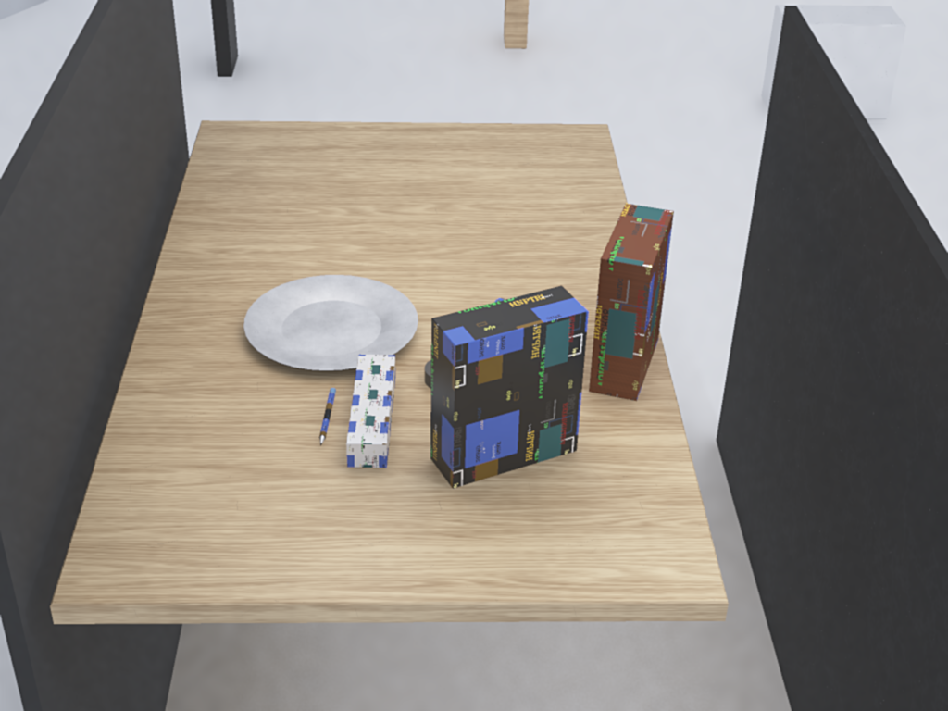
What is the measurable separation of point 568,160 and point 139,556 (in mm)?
1098

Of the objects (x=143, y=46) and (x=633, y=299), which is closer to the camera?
(x=633, y=299)

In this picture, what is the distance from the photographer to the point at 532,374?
1.547 meters

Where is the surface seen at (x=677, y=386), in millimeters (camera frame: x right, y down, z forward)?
(442, 68, 2982)

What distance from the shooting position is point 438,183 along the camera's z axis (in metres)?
2.204

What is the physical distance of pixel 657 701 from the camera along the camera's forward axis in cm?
225.6

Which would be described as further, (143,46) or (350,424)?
(143,46)

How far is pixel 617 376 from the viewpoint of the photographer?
172.2 centimetres

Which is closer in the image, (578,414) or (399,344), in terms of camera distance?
(578,414)

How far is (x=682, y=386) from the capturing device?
298.3 cm

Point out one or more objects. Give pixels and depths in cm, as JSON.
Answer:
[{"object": "pen", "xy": [327, 415], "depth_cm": 168.3}]

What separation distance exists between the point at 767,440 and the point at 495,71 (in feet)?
7.435

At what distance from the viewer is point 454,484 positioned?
1583 mm

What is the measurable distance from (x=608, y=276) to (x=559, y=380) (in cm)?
15.7

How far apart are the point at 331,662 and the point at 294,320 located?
72.1 centimetres

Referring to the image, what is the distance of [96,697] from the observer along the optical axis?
1749 millimetres

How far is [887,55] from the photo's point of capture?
4.011 metres

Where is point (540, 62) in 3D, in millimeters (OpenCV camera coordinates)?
(214, -948, 4431)
